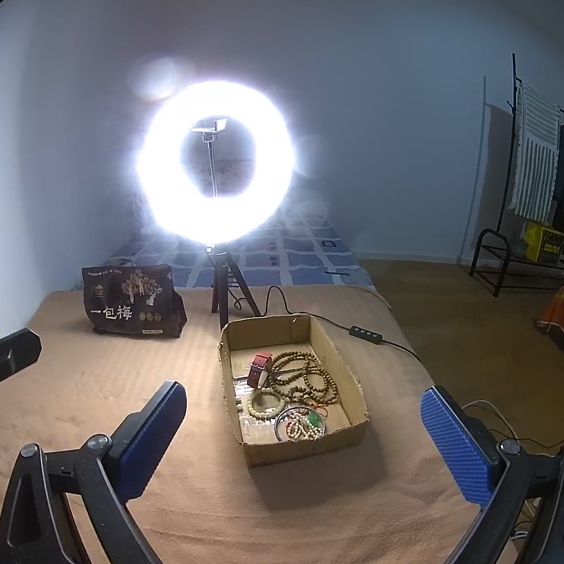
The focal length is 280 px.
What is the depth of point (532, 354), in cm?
102.7
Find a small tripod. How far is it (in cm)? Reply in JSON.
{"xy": [222, 283], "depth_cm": 53.2}
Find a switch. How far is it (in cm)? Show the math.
Location: (365, 334)
Opposite edges: (349, 329), (382, 340)
Size in the image = sqrt((382 - 349)**2 + (340 - 329)**2) = 35 px
Physical size ~ 7.4 cm
Distance = focal length * physical size / size in the image = 280 * 7.4 / 35 = 59.2 cm
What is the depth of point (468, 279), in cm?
175.7
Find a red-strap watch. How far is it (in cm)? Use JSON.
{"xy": [261, 369], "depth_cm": 40.6}
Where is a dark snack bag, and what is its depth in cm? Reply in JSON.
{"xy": [133, 307], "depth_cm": 51.9}
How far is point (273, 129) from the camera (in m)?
0.388
